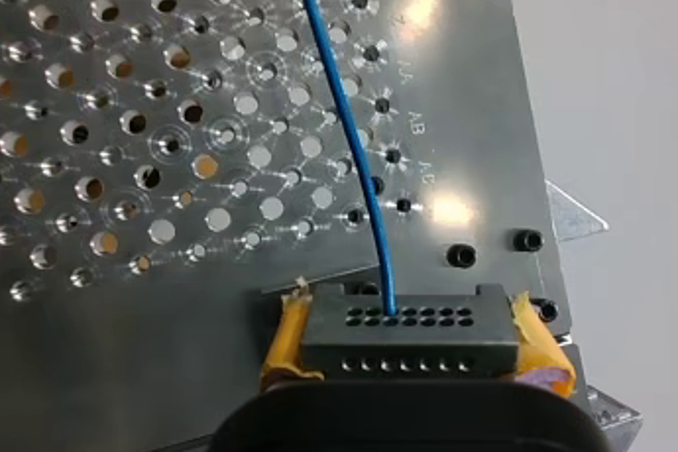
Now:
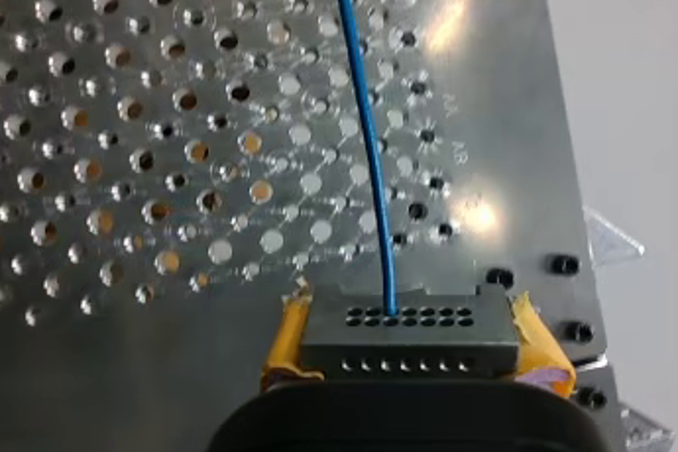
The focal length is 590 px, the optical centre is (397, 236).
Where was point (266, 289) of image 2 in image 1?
[215, 271]
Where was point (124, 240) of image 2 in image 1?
[57, 220]
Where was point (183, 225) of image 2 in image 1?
[121, 203]
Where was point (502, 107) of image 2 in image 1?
[460, 76]
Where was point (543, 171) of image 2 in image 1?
[504, 144]
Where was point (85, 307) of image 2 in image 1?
[15, 293]
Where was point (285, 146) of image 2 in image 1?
[230, 116]
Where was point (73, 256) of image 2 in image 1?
[0, 238]
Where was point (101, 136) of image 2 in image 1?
[29, 106]
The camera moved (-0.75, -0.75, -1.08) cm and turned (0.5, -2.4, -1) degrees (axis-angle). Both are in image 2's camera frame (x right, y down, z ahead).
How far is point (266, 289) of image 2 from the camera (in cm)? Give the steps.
Same point in image 1: (215, 271)
Lens distortion: small
Without the rotation = (215, 271) rotated by (-0.5, 2.4, 1) degrees = (241, 273)
Shift in x = 241 - 266 = -25 px
Pixels from centre = 241 - 397 = -156 px
Depth = (focal length * move right - pixels from centre * move ahead) / shift = (590 * (-0.75) - (-156) * (-1.08)) / (-25) = (-442.5 - 168.48) / (-25) = -610.98 / (-25) = 24.4 cm
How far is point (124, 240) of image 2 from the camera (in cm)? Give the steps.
Same point in image 1: (57, 220)
Lens distortion: small
Without the rotation = (57, 220) rotated by (-0.5, 2.4, 1) degrees = (90, 220)
Shift in x = 90 - 124 = -34 px
Pixels from centre = 90 - 397 = -307 px
Depth = (focal length * move right - pixels from centre * move ahead) / shift = (590 * (-0.75) - (-307) * (-1.08)) / (-34) = (-442.5 - 331.56) / (-34) = -774.06 / (-34) = 22.8 cm
